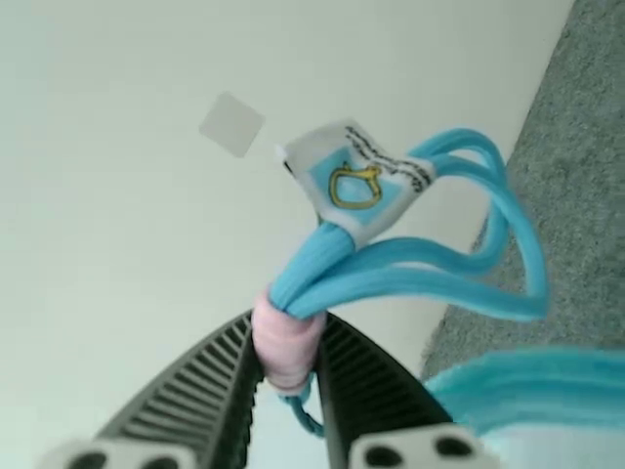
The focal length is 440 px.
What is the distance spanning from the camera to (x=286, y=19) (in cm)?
52.2

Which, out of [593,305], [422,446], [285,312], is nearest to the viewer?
[422,446]

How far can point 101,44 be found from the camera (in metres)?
0.473

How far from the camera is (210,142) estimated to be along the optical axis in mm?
510

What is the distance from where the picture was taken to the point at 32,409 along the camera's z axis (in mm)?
495

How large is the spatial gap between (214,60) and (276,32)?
8.1 centimetres

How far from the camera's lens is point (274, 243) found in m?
0.537

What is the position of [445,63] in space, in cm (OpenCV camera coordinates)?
(17.6, -23.1, 58.1)

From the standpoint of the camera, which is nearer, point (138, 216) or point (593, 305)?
point (593, 305)

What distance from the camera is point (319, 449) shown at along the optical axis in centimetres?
56.9

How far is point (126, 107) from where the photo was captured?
1.596 feet

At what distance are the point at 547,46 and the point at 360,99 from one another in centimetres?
28.7

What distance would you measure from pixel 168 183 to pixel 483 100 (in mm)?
425

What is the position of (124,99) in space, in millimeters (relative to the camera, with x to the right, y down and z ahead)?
(-205, -153, 485)

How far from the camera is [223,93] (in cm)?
50.9

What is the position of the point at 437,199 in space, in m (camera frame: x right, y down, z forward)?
(0.168, -0.052, 0.589)

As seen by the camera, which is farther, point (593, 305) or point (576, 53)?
point (576, 53)

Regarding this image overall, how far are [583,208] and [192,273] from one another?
1.405 ft

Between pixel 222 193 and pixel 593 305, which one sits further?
pixel 222 193

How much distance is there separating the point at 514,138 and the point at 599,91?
12.3 cm

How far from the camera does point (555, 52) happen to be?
59.6 cm

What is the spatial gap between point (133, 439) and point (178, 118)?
47.0 cm

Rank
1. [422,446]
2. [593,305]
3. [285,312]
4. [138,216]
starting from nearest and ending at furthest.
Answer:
1. [422,446]
2. [285,312]
3. [593,305]
4. [138,216]
